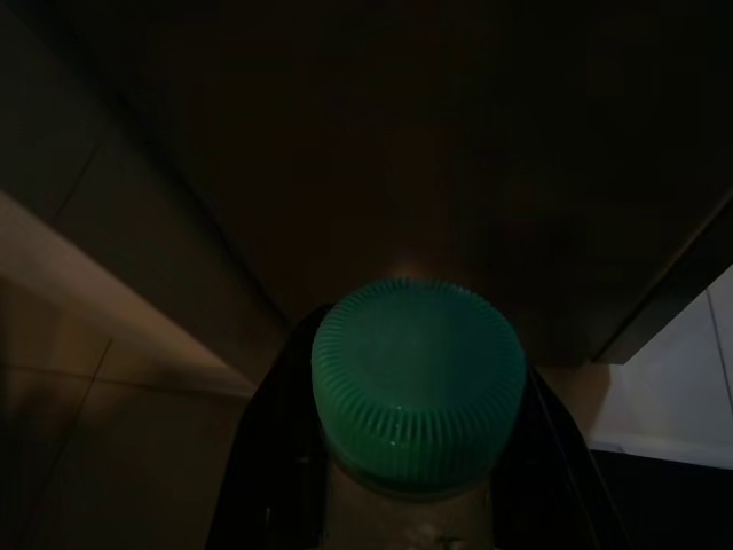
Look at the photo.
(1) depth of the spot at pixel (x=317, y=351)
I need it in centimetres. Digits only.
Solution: 7.3
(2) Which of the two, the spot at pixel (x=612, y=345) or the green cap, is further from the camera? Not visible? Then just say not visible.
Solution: spot at pixel (x=612, y=345)
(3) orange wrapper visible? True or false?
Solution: false
